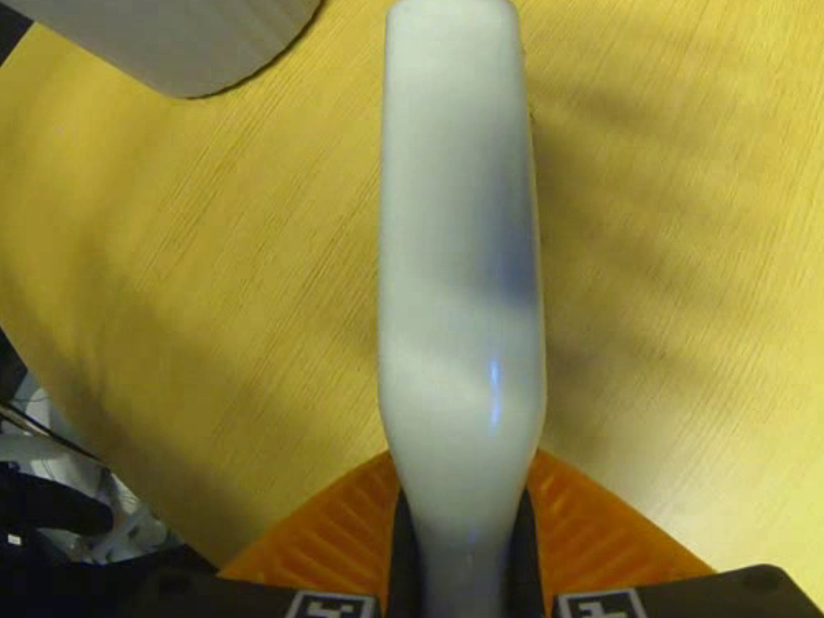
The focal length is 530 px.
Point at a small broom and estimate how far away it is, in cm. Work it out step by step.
Pixel: (462, 272)
Edge pixels: (379, 409), (544, 409)
Apparent size = 544 − 379 = 165 px
Real size ≈ 3.0 cm
Depth = focal length × real size ÷ apparent size = 530 × 3.0 ÷ 165 = 9.6 cm
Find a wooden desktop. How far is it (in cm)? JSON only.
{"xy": [745, 272], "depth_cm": 17.5}
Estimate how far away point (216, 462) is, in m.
0.212
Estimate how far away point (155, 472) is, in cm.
22.0
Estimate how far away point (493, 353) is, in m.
0.090
